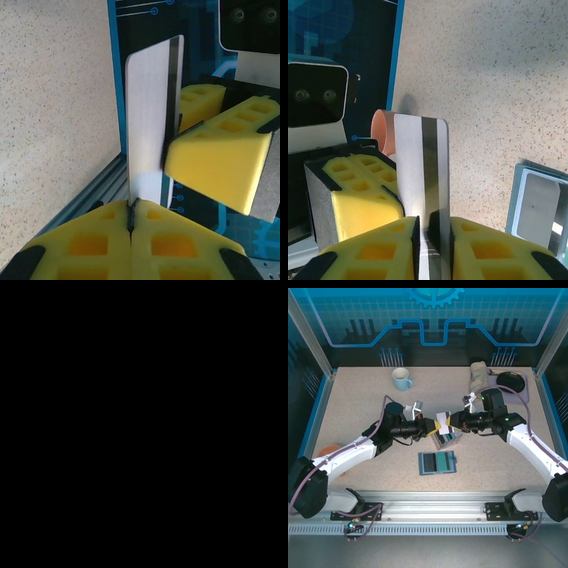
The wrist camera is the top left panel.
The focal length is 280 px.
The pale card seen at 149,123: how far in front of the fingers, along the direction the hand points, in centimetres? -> roughly 1.3cm
